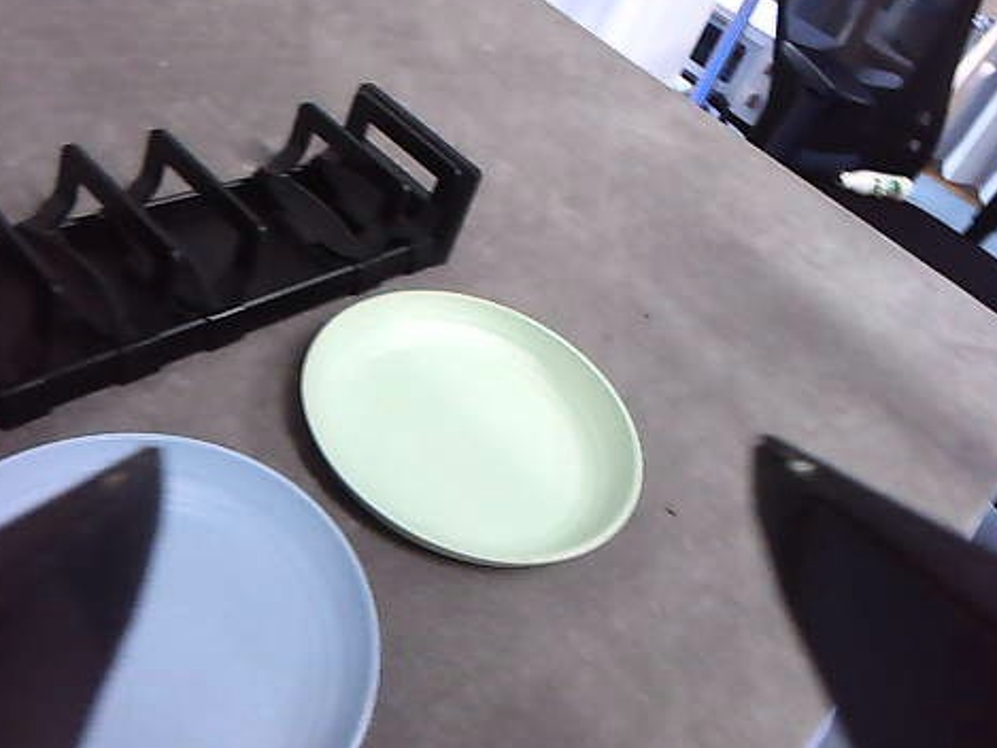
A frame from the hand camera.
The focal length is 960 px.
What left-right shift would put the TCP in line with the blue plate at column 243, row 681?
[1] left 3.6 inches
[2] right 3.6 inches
1
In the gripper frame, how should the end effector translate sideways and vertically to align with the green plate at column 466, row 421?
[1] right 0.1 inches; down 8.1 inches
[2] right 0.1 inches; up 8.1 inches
1
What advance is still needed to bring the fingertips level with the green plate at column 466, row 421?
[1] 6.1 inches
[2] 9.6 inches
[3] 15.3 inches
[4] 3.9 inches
3
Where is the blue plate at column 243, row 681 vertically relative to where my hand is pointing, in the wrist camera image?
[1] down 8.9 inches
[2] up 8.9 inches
1
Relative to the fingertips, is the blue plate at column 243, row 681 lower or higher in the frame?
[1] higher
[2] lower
2
